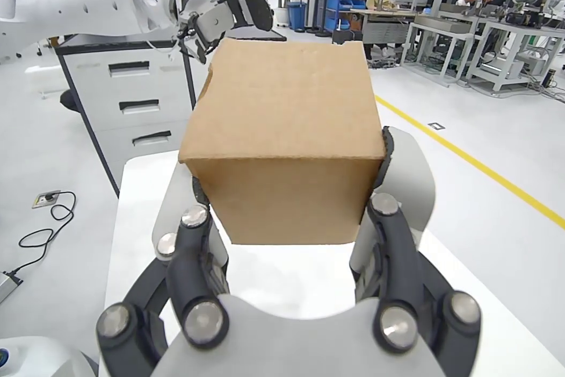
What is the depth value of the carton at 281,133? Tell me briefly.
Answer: The depth of the carton at 281,133 is 10.1 cm.
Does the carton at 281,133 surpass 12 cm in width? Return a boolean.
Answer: False
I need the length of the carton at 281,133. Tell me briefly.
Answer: The estimate for the length of the carton at 281,133 is 11.2 cm.
